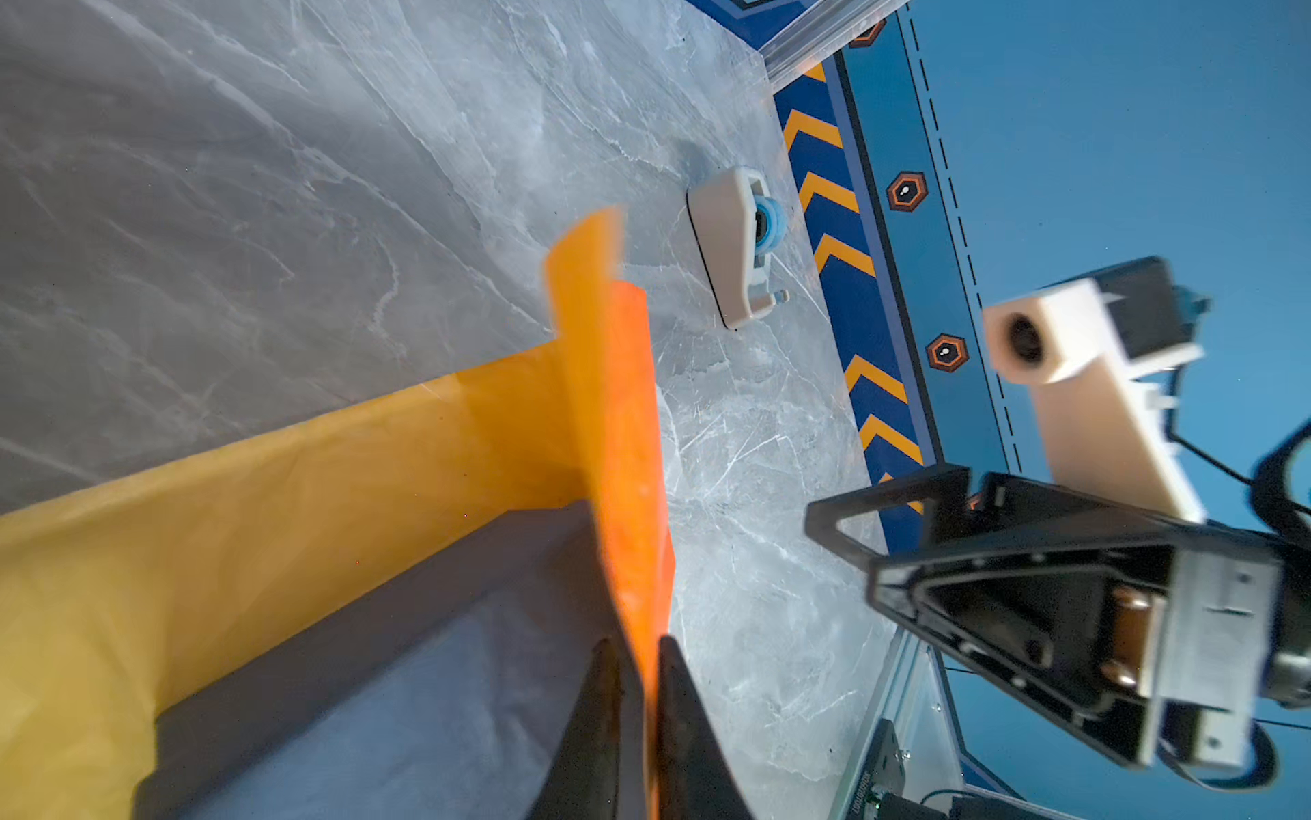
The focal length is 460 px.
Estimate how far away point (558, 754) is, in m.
0.066
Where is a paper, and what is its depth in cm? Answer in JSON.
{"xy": [284, 497], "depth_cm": 16.3}
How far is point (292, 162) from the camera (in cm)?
18.3
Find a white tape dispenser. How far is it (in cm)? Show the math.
Pixel: (731, 248)
Endpoints: (702, 258), (786, 232)
Size in pixels = √((786 − 702)² + (258 − 232)²) = 88 px
Real size ≈ 7.0 cm
Distance from the camera = focal length × real size / size in pixels = 460 × 7.0 / 88 = 36.6 cm
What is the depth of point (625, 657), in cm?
8.8
